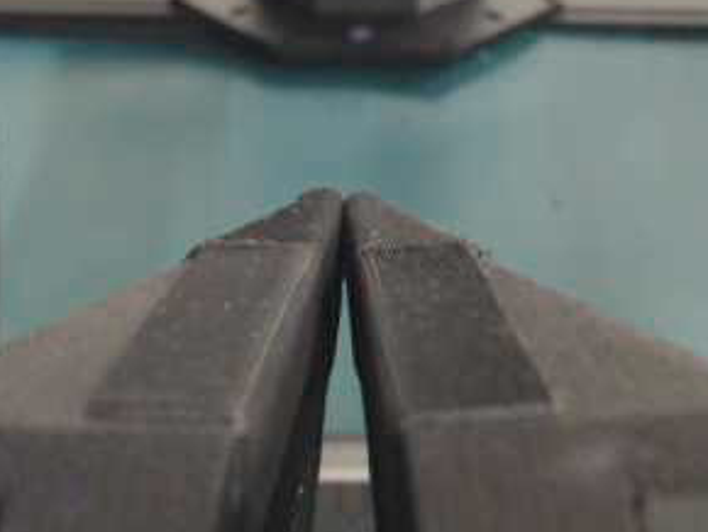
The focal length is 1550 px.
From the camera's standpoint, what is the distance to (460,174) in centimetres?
66.3

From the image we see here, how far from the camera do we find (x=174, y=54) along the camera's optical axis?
2.451ft

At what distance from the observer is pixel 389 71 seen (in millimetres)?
734

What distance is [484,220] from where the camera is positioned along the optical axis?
0.635 metres

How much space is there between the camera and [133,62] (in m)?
0.740

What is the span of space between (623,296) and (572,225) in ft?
0.160

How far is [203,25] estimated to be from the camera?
77.0 centimetres

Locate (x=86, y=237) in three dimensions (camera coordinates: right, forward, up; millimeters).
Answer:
(-107, 625, 11)

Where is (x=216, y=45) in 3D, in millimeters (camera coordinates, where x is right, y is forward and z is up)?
(-67, 754, 108)

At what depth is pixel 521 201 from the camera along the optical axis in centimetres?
64.5

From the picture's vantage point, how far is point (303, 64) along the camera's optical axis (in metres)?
0.740

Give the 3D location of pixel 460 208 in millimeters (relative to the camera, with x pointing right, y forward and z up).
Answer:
(44, 642, 24)

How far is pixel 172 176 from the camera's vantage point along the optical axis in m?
0.661

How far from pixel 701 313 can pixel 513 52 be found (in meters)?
0.212
